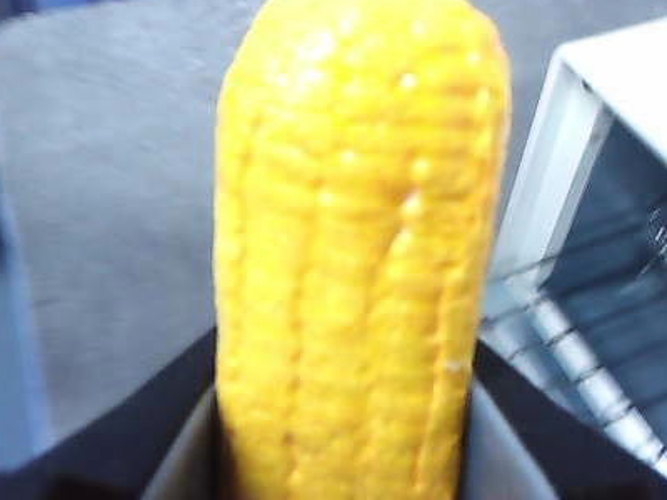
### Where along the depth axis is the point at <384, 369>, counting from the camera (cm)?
I'd estimate 9.3 cm.

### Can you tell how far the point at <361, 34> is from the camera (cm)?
Approximately 8.3 cm.

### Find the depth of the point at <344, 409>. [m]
0.095 m.

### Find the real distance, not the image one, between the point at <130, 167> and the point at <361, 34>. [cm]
50.7 cm or so.

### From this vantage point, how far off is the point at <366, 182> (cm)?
Looks like 8.5 cm.

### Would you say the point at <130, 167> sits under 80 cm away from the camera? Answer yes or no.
Yes.

